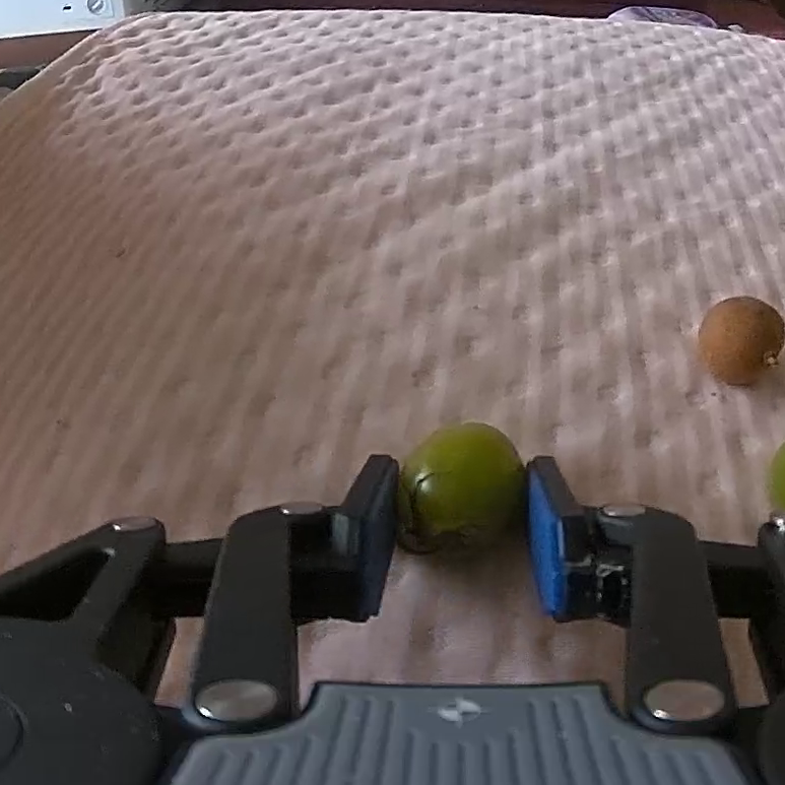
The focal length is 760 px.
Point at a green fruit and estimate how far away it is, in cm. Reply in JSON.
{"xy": [460, 488], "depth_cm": 14.7}
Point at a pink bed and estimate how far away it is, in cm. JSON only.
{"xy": [364, 189], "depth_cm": 27.3}
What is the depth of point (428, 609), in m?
0.15
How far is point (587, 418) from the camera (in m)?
0.19
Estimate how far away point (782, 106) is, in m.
0.35
